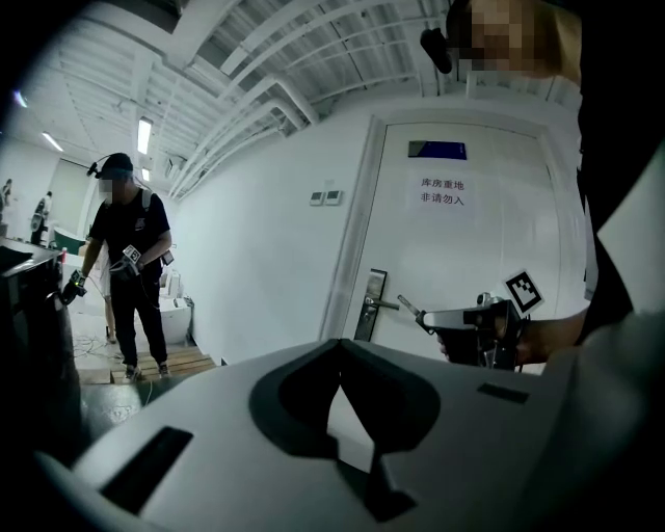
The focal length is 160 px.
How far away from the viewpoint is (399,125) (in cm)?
69.0

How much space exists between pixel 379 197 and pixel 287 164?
2.718 ft

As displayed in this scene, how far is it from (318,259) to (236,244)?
0.873m

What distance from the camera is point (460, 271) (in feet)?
1.629

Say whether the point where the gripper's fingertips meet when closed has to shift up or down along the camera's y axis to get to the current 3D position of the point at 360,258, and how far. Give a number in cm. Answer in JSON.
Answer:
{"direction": "up", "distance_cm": 8.1}

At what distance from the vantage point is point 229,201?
1.455 m

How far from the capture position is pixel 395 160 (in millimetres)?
678

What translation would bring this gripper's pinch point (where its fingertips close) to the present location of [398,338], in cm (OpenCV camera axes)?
(24.6, 24.3, 46.0)

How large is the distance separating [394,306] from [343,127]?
45.61 inches

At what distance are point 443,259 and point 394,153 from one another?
0.588 m

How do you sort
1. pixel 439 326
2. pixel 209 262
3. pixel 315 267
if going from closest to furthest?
pixel 439 326 → pixel 315 267 → pixel 209 262

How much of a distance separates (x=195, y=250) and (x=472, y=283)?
2807 millimetres

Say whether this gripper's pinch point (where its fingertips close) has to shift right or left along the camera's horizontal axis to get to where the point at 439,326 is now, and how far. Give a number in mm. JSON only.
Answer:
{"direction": "right", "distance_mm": 145}

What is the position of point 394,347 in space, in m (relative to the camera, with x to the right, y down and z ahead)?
(0.240, 0.337, 0.569)

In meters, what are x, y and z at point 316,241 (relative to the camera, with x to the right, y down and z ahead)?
(-0.098, -0.121, 0.817)

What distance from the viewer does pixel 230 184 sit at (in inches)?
60.88

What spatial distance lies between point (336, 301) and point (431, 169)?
75.5cm

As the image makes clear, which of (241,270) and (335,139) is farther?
(241,270)

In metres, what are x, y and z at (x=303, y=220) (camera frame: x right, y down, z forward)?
(-0.180, -0.253, 0.880)

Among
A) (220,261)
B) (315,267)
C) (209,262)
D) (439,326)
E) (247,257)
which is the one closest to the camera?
(439,326)

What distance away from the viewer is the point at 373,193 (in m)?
0.711

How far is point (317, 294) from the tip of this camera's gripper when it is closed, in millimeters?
666

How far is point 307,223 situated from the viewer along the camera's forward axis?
866 mm

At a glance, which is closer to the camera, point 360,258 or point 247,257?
point 360,258

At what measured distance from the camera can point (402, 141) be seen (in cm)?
67.1

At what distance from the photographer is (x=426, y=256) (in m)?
0.567

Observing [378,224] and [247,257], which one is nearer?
[378,224]
